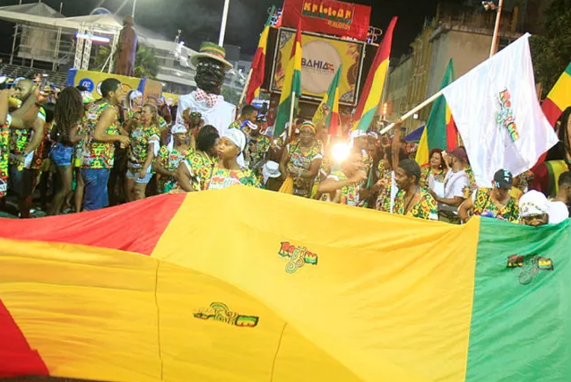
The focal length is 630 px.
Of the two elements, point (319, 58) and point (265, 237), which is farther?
point (319, 58)

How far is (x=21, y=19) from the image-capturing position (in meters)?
38.6

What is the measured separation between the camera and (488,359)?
3.36 metres

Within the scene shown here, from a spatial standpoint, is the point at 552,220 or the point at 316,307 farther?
the point at 552,220

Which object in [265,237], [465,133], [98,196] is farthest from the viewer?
[98,196]

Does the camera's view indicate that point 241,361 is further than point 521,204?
No

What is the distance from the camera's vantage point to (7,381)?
4.37 meters

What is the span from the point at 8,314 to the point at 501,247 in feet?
9.04

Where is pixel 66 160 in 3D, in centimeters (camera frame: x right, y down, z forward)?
(-287, -42, 872)

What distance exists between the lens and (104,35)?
3798 centimetres

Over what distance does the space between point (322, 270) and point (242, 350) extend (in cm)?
89

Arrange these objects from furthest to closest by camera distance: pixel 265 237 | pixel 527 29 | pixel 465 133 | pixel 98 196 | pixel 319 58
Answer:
pixel 527 29 → pixel 319 58 → pixel 98 196 → pixel 465 133 → pixel 265 237

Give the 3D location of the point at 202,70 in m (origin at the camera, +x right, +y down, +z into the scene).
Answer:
(-1.36, -2.00, 10.50)

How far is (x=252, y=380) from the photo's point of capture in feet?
10.6

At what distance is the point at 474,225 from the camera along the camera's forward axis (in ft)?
13.0

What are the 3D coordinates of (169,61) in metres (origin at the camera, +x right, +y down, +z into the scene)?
(-9.90, -11.25, 55.14)

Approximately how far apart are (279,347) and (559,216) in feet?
11.2

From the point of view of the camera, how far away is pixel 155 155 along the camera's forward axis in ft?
30.8

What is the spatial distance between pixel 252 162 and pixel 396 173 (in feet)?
19.1

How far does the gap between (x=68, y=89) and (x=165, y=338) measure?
6.07 metres

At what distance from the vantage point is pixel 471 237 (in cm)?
391

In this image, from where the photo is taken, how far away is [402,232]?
398 centimetres

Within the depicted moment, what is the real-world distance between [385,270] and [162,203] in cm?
141
